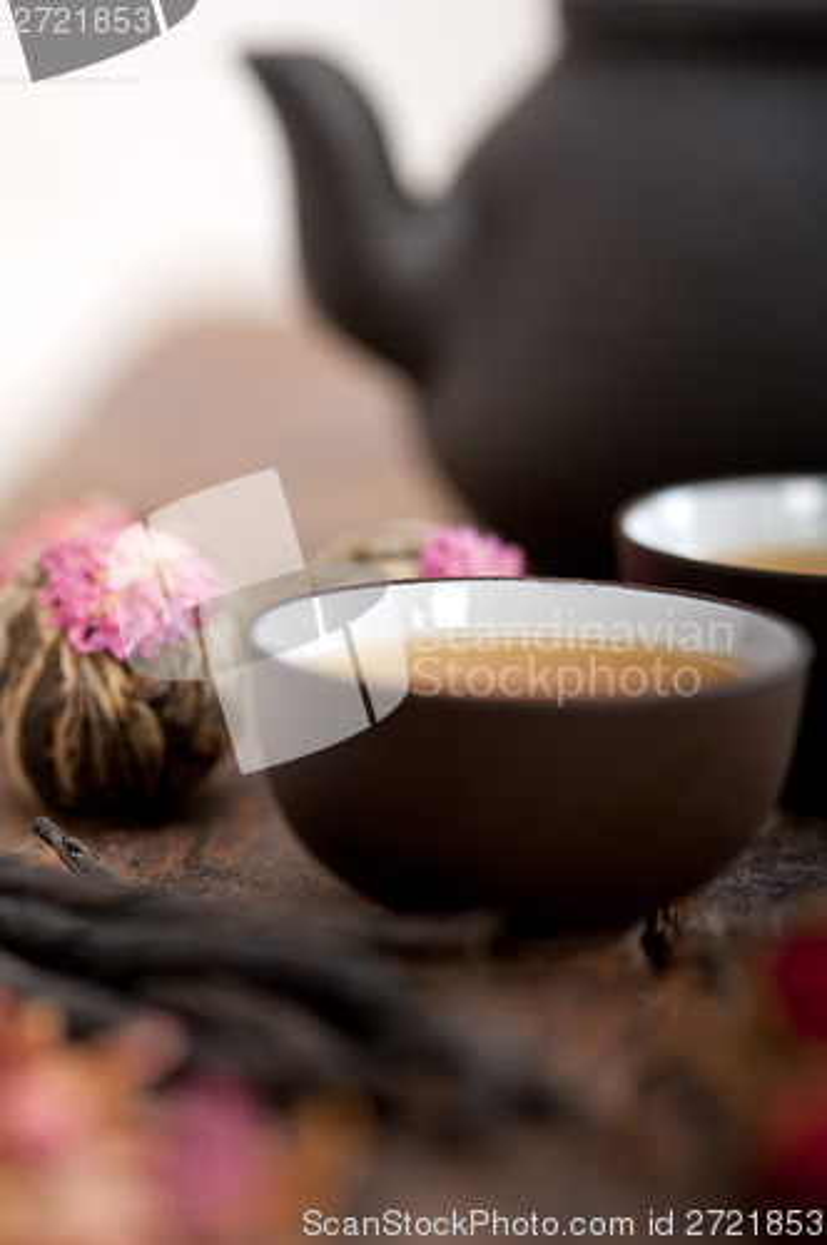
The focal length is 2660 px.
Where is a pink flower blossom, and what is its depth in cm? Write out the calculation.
Pixel: (135, 593)
Opposite edges: (41, 588), (210, 598)
Size in pixels = sqrt((210 - 41)^2 + (598 - 588)^2) = 169 px
True size: about 2.5 cm
Depth = focal length * true size / size in pixels = 2660 * 2.5 / 169 = 39.3 cm
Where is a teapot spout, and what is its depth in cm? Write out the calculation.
Pixel: (362, 215)
Opposite edges: (292, 56), (427, 369)
Size in pixels = sqrt((427 - 292)^2 + (369 - 56)^2) = 341 px
True size: about 6.4 cm
Depth = focal length * true size / size in pixels = 2660 * 6.4 / 341 = 49.9 cm
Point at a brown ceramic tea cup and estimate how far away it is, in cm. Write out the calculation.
Pixel: (536, 745)
Opposite edges: (272, 770), (790, 740)
Size in pixels = sqrt((790 - 272)^2 + (770 - 740)^2) = 519 px
True size: about 6.4 cm
Depth = focal length * true size / size in pixels = 2660 * 6.4 / 519 = 32.8 cm
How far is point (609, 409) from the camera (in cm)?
47.5
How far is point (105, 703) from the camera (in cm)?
38.2
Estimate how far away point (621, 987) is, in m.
0.328
